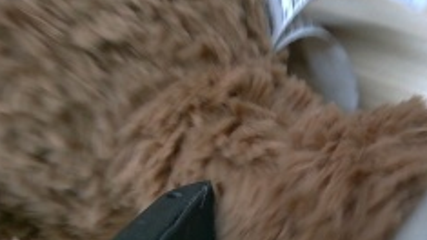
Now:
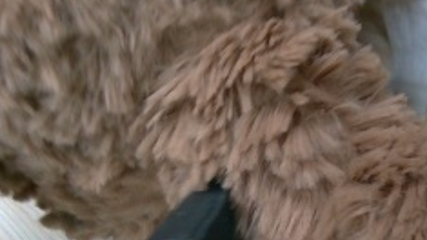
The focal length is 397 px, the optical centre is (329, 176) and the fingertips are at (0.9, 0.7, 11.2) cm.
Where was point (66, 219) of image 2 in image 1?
out of view
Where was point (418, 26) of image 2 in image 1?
[336, 68]
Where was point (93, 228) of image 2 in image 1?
out of view
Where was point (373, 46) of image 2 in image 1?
[297, 76]
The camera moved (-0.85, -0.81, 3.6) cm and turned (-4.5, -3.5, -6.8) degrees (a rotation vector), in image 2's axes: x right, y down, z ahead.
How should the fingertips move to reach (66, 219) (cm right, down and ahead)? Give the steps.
In image 1: out of view, so can't triangulate
Depth by eye ≈ 10.4 cm
Right of the camera = (x - centre x) * depth / focal length = (66 - 329) * 10.4 / 397 = -6.9 cm
Down from the camera = (y - centre y) * depth / focal length = (219 - 176) * 10.4 / 397 = 1.1 cm
From the fingertips = (right, down, depth) - fingertips = (-6.9, 1.1, 10.4) - (0.9, 0.7, 11.2) = (-7.8, 0.4, -0.8) cm
Would closing now pinch that exact spot? no
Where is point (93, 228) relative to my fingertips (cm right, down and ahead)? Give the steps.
In image 1: out of view, so can't triangulate
Depth by eye ≈ 10.3 cm
Right of the camera = (x - centre x) * depth / focal length = (93 - 329) * 10.3 / 397 = -6.1 cm
Down from the camera = (y - centre y) * depth / focal length = (228 - 176) * 10.3 / 397 = 1.3 cm
From the fingertips = (right, down, depth) - fingertips = (-6.1, 1.3, 10.3) - (0.9, 0.7, 11.2) = (-7.0, 0.6, -0.9) cm
Would closing now pinch that exact spot? no
